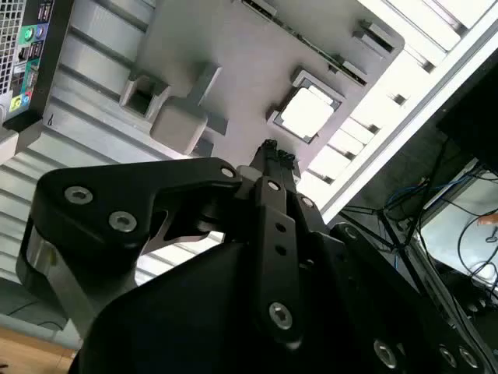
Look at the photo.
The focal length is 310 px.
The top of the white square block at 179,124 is 148 millimeters above the table.
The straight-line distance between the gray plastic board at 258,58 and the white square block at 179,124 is 150 millimeters.
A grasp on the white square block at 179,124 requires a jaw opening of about 29 millimeters.
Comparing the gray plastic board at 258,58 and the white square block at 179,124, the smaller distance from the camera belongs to the white square block.
